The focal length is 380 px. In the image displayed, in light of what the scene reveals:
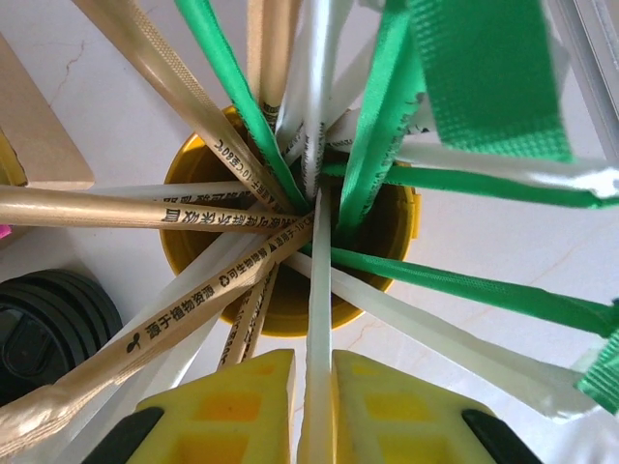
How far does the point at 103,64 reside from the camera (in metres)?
0.255

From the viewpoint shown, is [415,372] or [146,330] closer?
[146,330]

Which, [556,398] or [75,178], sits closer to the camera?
[556,398]

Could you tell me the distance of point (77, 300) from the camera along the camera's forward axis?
0.233 meters

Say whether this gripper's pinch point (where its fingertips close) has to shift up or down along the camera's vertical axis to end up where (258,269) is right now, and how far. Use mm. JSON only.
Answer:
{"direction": "up", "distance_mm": 21}

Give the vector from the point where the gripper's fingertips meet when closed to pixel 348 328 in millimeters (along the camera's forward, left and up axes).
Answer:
(168, -27, -33)

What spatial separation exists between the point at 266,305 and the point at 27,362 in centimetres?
19.5

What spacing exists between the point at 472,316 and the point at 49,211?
0.247 metres

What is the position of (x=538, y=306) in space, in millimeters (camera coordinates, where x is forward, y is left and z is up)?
(82, -50, -16)

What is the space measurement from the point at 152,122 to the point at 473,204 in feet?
0.722

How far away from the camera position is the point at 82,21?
252 mm

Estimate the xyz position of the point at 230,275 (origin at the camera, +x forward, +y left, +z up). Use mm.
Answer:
(121, 24, -14)

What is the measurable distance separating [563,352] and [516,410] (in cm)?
5.1

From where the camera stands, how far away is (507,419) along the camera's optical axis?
0.855 feet

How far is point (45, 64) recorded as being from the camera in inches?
10.16

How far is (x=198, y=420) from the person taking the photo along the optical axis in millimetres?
62

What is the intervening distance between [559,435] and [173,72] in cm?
31.9

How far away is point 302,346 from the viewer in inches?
10.52

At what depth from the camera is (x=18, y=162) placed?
20.9 cm

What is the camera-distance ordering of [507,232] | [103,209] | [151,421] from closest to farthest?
1. [151,421]
2. [103,209]
3. [507,232]

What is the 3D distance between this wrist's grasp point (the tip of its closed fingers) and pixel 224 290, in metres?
0.039

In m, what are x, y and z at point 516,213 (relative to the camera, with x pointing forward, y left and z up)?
(0.243, -0.135, 0.012)

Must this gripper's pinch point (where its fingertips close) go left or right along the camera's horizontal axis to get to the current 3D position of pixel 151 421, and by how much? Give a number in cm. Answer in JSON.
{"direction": "left", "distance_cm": 2.6}

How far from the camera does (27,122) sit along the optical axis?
0.762ft

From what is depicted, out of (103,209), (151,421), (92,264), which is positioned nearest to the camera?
(151,421)

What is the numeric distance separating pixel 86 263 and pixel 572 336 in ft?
1.114

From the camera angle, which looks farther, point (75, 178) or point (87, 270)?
point (87, 270)
